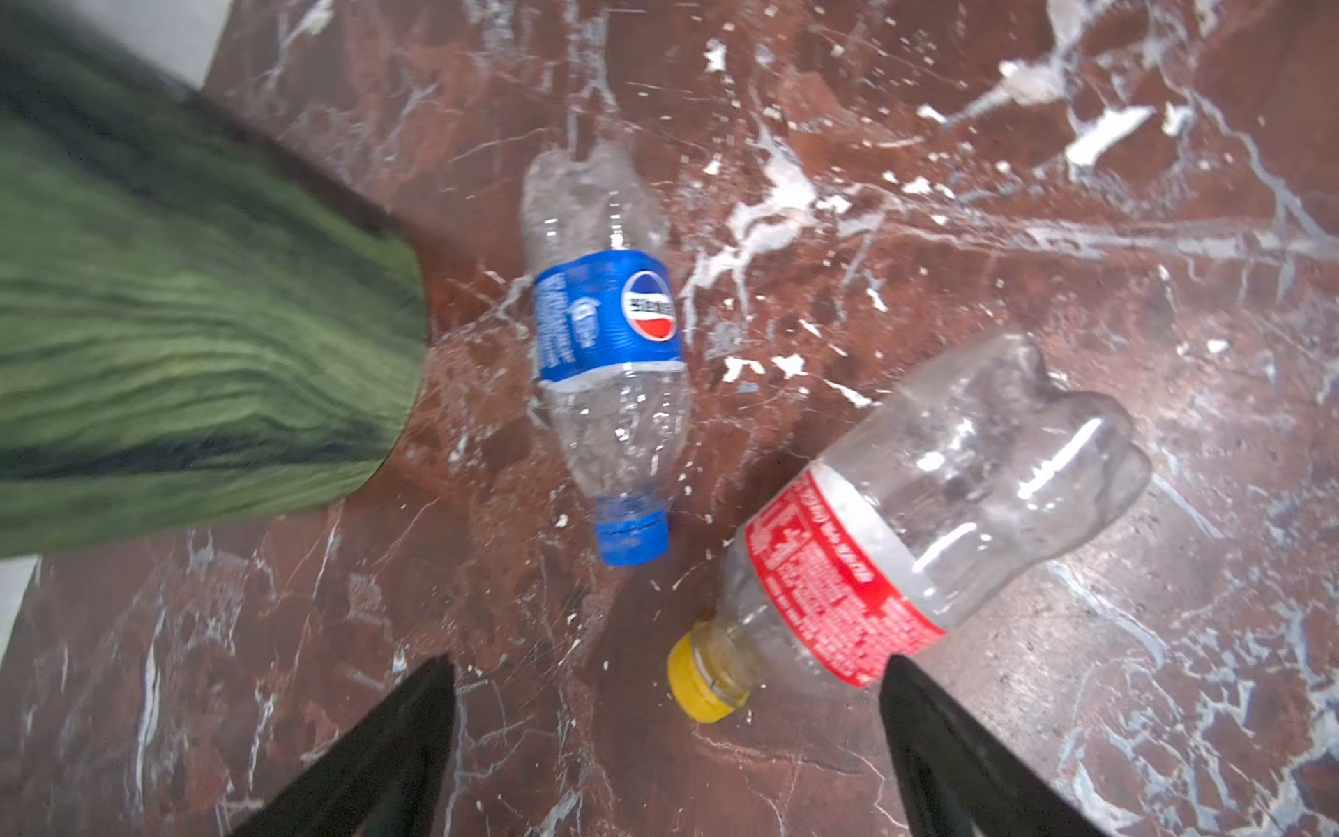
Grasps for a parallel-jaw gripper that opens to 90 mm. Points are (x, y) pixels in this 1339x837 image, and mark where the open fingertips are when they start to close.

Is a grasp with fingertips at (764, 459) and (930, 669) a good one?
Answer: Yes

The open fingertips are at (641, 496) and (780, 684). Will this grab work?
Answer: No

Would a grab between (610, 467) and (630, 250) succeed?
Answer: No

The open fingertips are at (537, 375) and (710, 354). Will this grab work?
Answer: Yes

